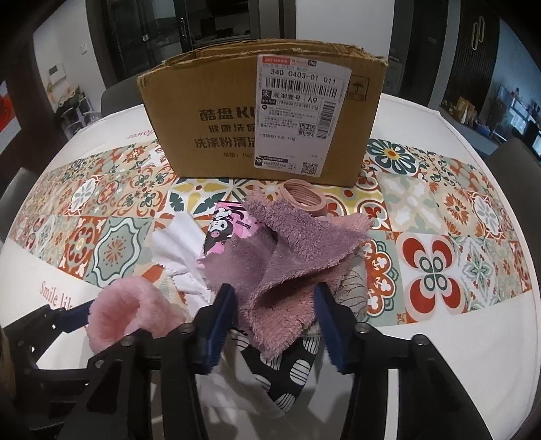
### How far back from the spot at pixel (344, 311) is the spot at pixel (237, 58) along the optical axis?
Roughly 3.0cm

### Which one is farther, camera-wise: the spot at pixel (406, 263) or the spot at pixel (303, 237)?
The spot at pixel (406, 263)

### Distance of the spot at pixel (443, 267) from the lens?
Roughly 16.8cm

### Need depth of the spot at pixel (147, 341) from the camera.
Roughly 7.1cm

